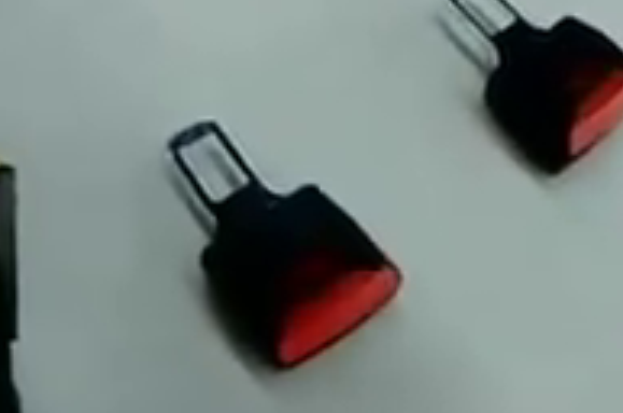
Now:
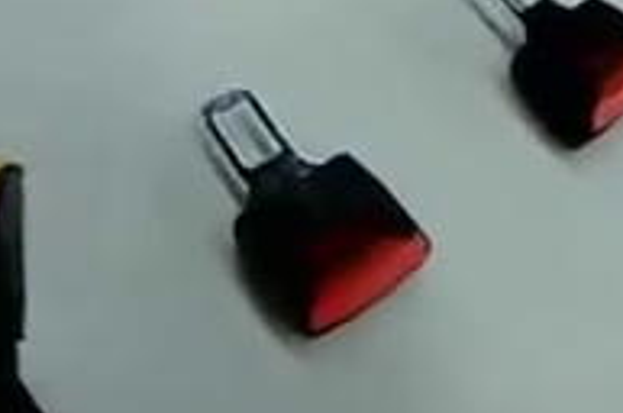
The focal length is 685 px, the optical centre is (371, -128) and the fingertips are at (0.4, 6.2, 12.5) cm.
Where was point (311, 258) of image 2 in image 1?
[279, 290]
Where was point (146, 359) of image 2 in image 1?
[120, 391]
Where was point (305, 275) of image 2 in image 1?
[273, 308]
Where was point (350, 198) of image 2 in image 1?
[317, 229]
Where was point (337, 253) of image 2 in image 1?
[305, 285]
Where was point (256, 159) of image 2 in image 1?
[223, 192]
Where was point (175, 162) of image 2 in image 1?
[146, 193]
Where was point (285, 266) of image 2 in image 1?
[254, 298]
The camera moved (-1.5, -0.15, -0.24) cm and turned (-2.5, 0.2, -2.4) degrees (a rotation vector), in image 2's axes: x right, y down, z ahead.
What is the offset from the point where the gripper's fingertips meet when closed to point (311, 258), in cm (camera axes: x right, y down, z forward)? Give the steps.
In image 1: (279, 290)
Lens distortion: too large to triangulate
Depth ≈ 17.8 cm
Right of the camera ≈ -1.8 cm
Down from the camera ≈ 11.4 cm
From the fingertips = (right, down, depth) - fingertips = (-1.8, 11.4, 17.8) - (0.4, 6.2, 12.5) = (-2.2, 5.2, 5.3) cm
Between the fingers? no
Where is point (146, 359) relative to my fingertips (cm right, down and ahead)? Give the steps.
In image 1: (120, 391)
Lens distortion: too large to triangulate
Depth ≈ 16.7 cm
Right of the camera ≈ -7.1 cm
Down from the camera ≈ 15.4 cm
From the fingertips = (right, down, depth) - fingertips = (-7.1, 15.4, 16.7) - (0.4, 6.2, 12.5) = (-7.5, 9.2, 4.2) cm
Between the fingers? no
